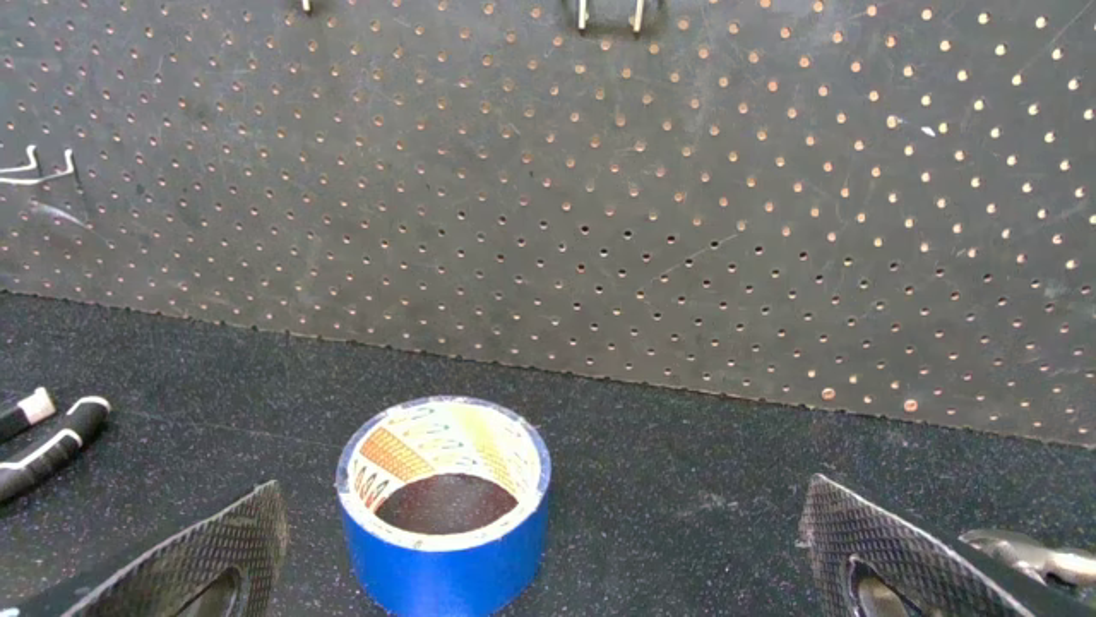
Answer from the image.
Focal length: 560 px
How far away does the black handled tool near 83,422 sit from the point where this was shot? 30.6 cm
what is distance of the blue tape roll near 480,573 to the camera 21.8 cm
